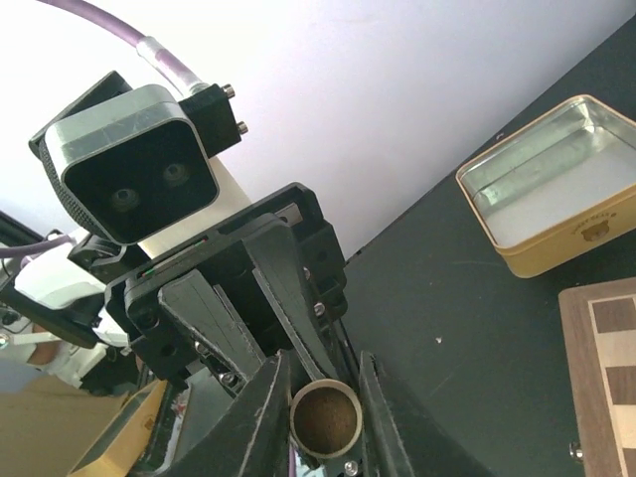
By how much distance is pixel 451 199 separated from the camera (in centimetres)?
61.6

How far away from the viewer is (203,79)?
0.583 meters

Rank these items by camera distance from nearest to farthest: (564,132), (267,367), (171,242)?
(267,367) < (171,242) < (564,132)

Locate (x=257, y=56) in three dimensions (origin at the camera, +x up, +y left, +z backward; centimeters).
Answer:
(27.6, 8.5, -58.3)

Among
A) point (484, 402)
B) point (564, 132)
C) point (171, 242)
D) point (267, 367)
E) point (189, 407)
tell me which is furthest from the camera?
point (189, 407)

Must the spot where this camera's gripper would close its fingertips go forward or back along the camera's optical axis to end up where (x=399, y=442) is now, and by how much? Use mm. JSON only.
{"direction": "back", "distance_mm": 41}

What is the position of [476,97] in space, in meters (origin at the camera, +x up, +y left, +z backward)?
(0.251, -0.288, -0.684)

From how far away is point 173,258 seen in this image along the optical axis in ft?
0.546

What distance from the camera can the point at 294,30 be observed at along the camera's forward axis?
1.890 feet

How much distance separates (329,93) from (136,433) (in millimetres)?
665

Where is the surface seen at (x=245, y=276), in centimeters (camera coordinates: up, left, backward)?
(-1.6, 2.9, -16.5)

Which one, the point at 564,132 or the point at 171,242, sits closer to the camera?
the point at 171,242

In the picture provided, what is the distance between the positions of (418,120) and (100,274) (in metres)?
0.575

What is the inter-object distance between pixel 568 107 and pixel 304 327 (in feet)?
1.756

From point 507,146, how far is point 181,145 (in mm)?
521

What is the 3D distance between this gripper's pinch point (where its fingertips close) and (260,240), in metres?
0.072

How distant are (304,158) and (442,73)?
0.273 metres

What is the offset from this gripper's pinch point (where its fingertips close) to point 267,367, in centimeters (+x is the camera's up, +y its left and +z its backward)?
(0.7, 1.2, 1.4)

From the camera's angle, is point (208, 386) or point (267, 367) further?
point (208, 386)

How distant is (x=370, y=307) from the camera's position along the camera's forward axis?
0.588 m

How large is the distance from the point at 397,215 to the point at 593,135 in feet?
1.125

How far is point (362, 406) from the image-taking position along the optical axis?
8.4 centimetres

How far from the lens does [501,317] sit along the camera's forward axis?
0.432 metres

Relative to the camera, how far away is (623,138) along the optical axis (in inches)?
18.14

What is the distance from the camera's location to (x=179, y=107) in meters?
0.123

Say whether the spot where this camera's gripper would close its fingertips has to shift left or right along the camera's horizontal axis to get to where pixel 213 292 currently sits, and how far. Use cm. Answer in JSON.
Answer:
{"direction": "left", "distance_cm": 4.0}

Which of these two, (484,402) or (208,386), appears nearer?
(484,402)
